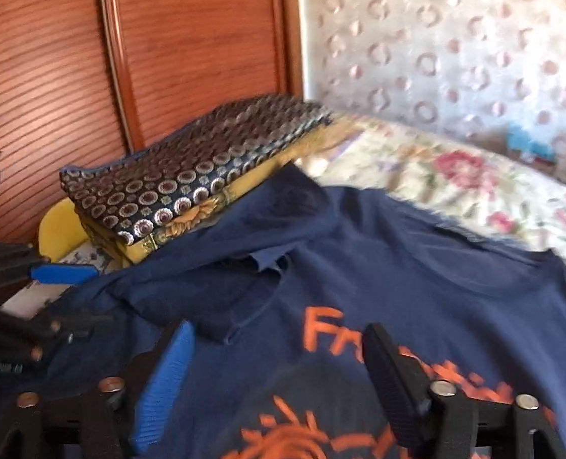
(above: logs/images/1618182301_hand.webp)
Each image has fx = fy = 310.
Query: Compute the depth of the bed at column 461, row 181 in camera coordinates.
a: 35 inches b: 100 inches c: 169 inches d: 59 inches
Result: a
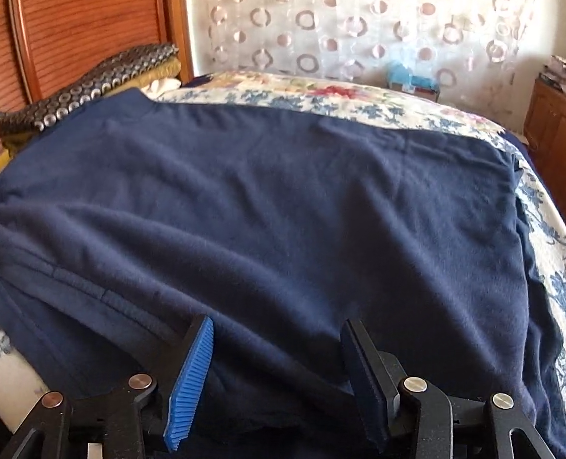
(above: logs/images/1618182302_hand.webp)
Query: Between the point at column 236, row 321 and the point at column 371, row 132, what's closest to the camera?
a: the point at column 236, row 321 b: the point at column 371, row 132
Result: a
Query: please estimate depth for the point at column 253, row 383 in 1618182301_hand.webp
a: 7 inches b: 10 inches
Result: a
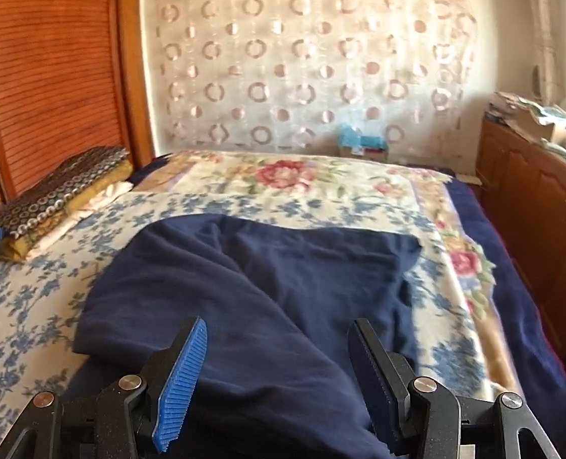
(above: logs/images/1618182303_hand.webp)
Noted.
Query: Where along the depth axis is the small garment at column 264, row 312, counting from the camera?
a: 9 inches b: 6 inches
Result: a
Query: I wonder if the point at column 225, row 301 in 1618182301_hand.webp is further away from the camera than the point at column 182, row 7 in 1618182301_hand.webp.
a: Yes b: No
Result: b
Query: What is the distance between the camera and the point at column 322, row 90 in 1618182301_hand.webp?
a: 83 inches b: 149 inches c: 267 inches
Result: a
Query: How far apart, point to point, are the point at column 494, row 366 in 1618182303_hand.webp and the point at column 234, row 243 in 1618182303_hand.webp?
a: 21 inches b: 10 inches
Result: a
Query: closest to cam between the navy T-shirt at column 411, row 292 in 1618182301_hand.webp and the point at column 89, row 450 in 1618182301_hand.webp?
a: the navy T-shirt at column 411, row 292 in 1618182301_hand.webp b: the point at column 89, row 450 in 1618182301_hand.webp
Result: b
